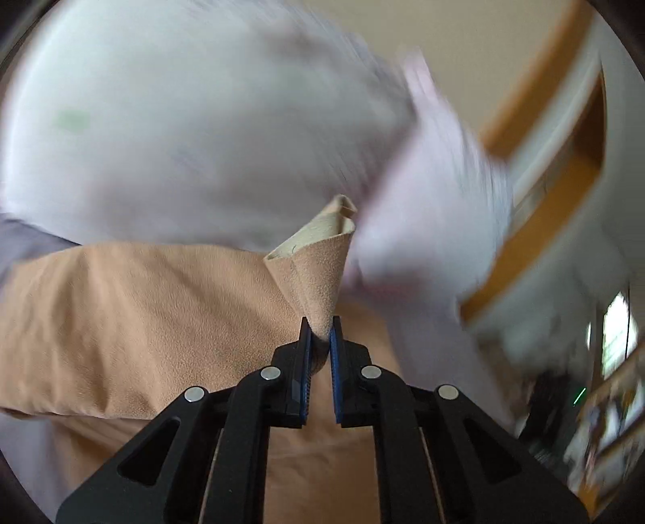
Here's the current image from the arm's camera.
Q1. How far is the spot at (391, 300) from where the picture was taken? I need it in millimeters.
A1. The depth of the spot at (391, 300) is 414 millimeters.

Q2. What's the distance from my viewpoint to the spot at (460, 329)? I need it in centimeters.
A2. The spot at (460, 329) appears at a camera distance of 49.6 centimeters.

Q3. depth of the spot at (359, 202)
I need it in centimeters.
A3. Along the camera's viewing axis, the spot at (359, 202) is 33.0 centimeters out.

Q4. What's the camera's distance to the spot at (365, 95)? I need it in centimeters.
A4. Seen from the camera, the spot at (365, 95) lies at a depth of 22.4 centimeters.

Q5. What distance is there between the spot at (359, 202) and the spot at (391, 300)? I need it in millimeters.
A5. Between the spot at (359, 202) and the spot at (391, 300), the distance is 184 millimeters.

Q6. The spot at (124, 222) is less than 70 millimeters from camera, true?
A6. No.

